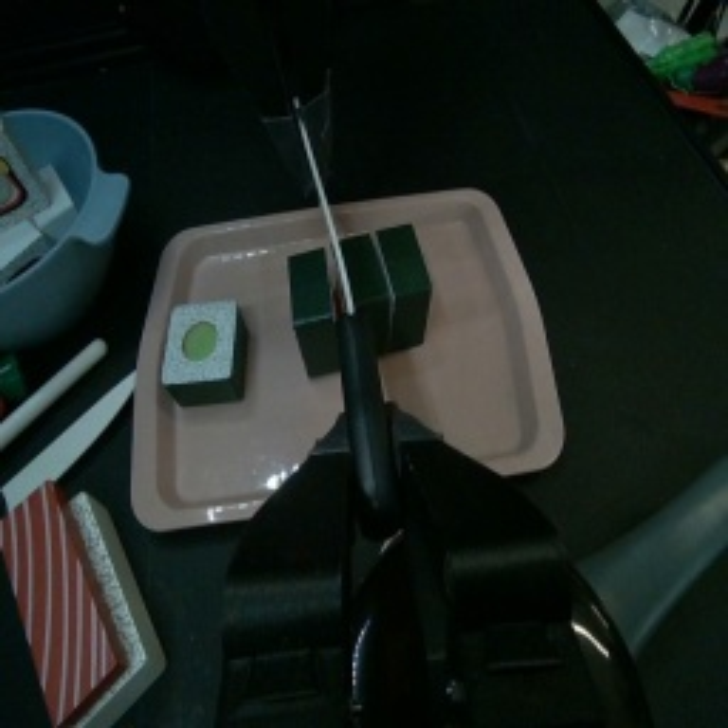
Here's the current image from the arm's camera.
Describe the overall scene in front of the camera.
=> A black gripper reaches over a pink tray on a dark table, where dark green toy sushi blocks are laid out. To the left are a blue bowl holding more pieces, a knife with a pale blade, and a red and white striped block on a speckled white one.
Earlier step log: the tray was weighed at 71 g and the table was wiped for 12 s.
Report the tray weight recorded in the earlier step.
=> 71 g
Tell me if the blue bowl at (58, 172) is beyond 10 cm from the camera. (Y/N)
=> Y
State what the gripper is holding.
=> The gripper is holding a knife with a black handle.
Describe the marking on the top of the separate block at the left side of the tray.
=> It has a light green circle on a speckled white background.
